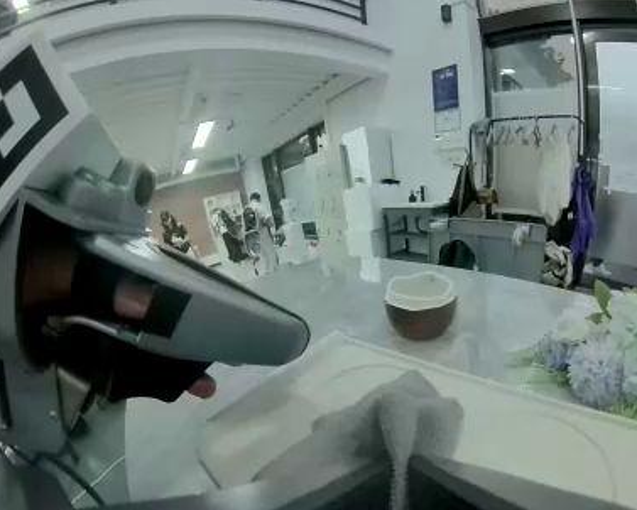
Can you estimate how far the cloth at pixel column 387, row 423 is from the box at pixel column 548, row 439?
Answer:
about 3.5 inches
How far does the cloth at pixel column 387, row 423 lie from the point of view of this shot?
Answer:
about 3.4 inches
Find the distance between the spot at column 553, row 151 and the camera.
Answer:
about 60.0 inches
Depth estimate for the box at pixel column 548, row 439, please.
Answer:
about 2.7 inches
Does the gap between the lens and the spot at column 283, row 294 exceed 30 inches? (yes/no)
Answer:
no
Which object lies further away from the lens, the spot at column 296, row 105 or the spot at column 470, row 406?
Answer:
the spot at column 296, row 105
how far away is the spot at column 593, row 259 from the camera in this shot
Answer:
about 57.9 inches
